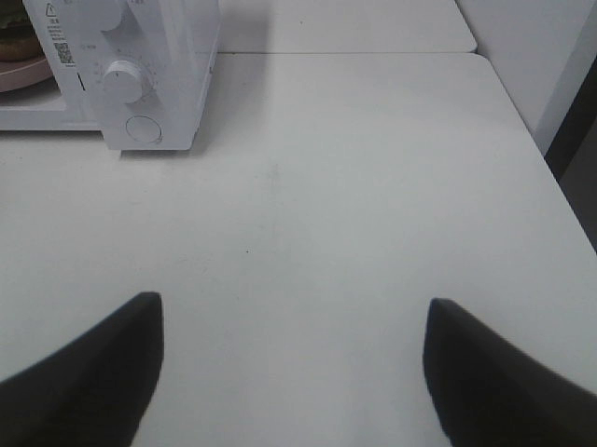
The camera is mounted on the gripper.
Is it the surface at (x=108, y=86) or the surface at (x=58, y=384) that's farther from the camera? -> The surface at (x=108, y=86).
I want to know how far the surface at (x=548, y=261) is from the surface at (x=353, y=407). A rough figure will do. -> 228 mm.
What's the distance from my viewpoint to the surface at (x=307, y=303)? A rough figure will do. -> 394 mm.
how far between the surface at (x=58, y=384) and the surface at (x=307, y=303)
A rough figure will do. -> 328 mm.
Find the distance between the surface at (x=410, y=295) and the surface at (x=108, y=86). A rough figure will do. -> 333 mm.
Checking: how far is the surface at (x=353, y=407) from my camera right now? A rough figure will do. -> 334 mm.
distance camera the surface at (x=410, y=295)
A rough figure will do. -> 399 mm.
